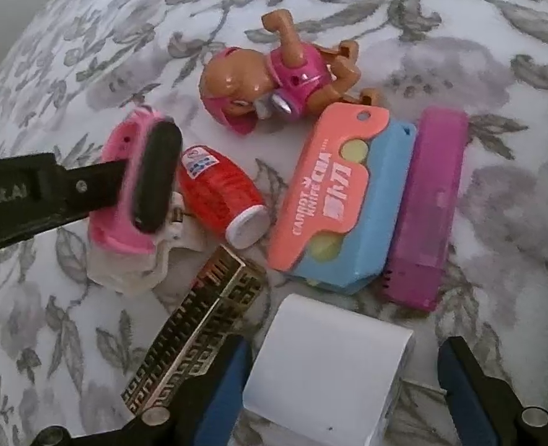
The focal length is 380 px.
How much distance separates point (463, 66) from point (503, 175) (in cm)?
6.0

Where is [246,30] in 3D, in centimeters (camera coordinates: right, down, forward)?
(-2.2, -12.1, 22.0)

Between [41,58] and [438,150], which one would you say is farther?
[41,58]

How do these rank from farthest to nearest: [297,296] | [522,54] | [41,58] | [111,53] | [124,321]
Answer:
1. [41,58]
2. [111,53]
3. [124,321]
4. [522,54]
5. [297,296]

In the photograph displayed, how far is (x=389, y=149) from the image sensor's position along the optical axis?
0.131 metres

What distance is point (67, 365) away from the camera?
187 mm

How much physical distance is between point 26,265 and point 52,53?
0.313 metres

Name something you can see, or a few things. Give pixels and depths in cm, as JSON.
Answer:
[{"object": "white charger block", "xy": [328, 391], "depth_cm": 9.8}]

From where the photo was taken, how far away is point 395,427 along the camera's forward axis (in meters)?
0.112

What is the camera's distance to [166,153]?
0.447ft

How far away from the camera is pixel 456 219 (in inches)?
5.05

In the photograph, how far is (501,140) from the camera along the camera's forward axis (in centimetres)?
13.0

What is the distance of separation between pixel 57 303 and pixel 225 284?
142mm

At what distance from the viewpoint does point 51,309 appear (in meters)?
0.208

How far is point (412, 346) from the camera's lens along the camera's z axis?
11.1cm

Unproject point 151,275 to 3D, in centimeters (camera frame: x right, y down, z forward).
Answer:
(-5.2, 2.1, 15.5)

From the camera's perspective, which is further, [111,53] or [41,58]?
[41,58]

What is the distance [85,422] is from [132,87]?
0.705 ft
